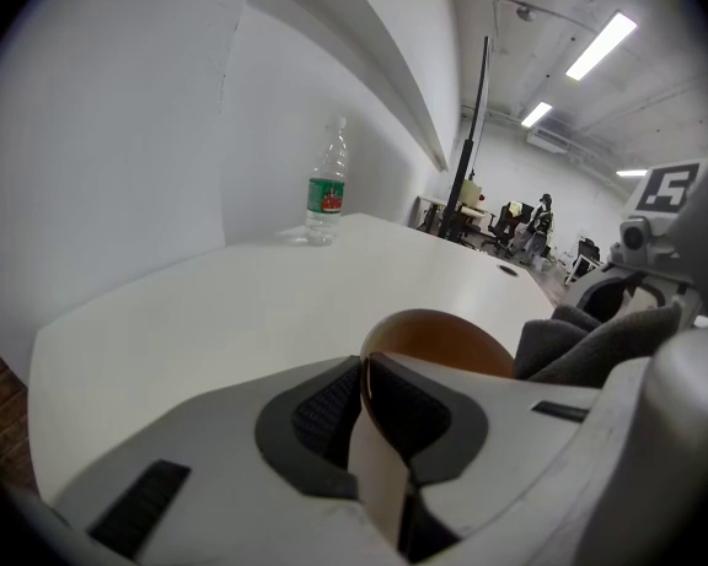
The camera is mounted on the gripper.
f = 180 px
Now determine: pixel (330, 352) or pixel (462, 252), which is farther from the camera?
My answer is pixel (462, 252).

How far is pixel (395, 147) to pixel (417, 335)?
Just about 1.433m.

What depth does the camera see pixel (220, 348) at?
0.141m.

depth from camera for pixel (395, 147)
I'd estimate 1.121m.

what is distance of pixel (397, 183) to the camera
I'd estimate 1.451m.

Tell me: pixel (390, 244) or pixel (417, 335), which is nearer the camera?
It looks like pixel (417, 335) is nearer.

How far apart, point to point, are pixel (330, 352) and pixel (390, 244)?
Straight line: 0.311m.

